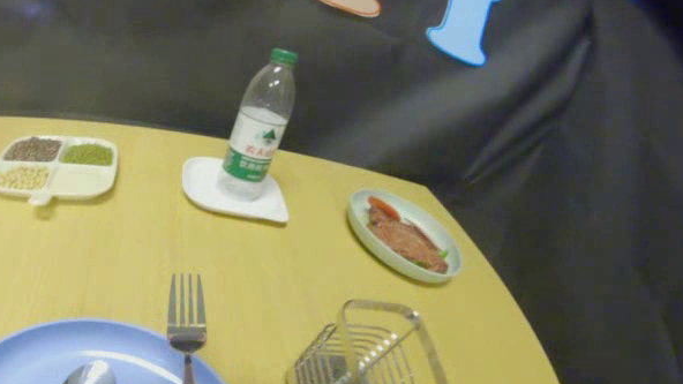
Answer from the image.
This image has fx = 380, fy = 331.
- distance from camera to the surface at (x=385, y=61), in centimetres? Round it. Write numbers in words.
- Seventy-three centimetres.
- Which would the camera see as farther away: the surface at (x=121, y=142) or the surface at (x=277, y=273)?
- The surface at (x=121, y=142).
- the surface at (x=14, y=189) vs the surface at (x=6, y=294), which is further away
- The surface at (x=14, y=189).
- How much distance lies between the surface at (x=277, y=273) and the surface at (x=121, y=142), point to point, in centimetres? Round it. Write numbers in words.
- Thirty-five centimetres.
